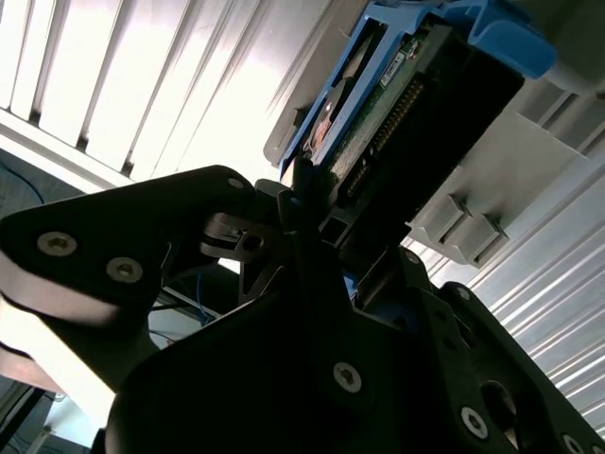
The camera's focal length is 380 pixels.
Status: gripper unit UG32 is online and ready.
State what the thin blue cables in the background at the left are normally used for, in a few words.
carrying power or signals
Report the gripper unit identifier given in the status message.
UG32
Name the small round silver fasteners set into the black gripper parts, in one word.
screws
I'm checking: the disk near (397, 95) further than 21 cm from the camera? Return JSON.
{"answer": false}
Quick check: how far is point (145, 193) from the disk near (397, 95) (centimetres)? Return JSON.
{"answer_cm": 7}
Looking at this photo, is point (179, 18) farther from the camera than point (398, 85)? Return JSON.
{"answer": true}
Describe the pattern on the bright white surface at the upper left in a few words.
parallel straight ridges
